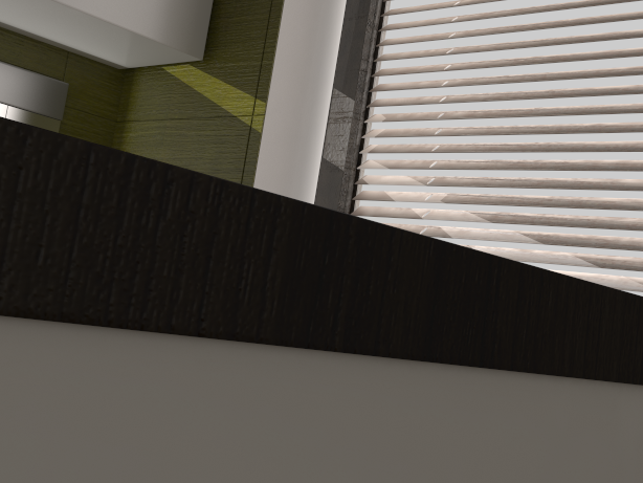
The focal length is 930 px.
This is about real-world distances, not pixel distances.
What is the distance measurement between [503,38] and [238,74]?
9.16 meters

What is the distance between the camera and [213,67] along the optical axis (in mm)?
2160

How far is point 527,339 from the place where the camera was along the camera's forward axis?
458 millimetres

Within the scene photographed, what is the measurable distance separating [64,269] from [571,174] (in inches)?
429

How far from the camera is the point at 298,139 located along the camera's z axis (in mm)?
2087

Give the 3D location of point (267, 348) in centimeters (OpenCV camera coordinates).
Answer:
(-2, 4, 34)

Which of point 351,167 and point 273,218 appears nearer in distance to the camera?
point 273,218

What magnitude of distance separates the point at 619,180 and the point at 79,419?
1.48 m

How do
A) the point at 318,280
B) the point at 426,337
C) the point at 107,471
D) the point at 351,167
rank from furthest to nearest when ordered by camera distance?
the point at 351,167 > the point at 426,337 > the point at 318,280 > the point at 107,471

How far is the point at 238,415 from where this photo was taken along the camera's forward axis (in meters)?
0.33

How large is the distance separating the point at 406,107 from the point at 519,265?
10.3m

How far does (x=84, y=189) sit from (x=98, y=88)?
2169mm

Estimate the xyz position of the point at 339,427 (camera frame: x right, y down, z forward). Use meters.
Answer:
(0.01, 0.07, 0.37)

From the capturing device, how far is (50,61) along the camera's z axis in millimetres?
2263

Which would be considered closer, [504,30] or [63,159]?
[63,159]

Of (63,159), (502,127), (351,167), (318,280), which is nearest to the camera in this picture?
(63,159)

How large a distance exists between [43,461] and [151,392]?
40 millimetres

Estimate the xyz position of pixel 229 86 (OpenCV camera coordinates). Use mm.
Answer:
(-205, -349, 2106)

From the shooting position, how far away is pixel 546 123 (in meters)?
10.7

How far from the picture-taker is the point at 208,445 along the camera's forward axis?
323mm

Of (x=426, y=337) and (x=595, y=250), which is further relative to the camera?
(x=595, y=250)

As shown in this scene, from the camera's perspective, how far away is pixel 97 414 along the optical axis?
11.4 inches

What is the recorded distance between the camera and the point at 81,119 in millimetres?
2330
